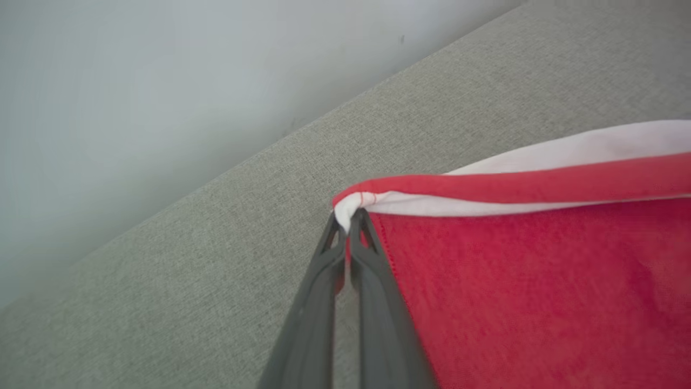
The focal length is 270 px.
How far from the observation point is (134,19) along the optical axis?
169mm

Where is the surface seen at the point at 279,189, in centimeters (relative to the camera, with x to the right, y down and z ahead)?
(-3.7, 0.1, 15.4)

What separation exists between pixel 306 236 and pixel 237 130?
19.8 centimetres

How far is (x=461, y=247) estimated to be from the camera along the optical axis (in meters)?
0.119

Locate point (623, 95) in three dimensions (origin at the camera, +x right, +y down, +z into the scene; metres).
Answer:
(0.164, -0.054, 0.144)

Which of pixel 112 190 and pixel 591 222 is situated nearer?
pixel 591 222

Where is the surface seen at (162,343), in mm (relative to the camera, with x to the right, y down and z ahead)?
(-84, 73, 119)

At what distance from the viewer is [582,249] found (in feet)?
0.365

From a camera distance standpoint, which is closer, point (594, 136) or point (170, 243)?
point (594, 136)

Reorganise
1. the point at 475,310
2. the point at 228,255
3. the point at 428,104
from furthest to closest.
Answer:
the point at 428,104 > the point at 228,255 > the point at 475,310

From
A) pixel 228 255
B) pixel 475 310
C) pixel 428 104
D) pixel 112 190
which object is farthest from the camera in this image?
pixel 112 190

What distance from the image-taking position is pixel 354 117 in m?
0.175

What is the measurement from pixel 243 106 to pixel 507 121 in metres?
0.232

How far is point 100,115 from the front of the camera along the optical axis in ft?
0.656

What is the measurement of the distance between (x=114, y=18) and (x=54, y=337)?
0.638ft

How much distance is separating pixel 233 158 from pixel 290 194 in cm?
19.1

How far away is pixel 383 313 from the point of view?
0.061 metres

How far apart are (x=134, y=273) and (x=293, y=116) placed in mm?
223

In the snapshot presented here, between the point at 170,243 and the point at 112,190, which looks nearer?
the point at 170,243

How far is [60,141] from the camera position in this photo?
19.6 cm

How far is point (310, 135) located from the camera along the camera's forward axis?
0.175m

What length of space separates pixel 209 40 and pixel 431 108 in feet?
0.585

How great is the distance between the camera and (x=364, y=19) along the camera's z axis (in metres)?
0.266
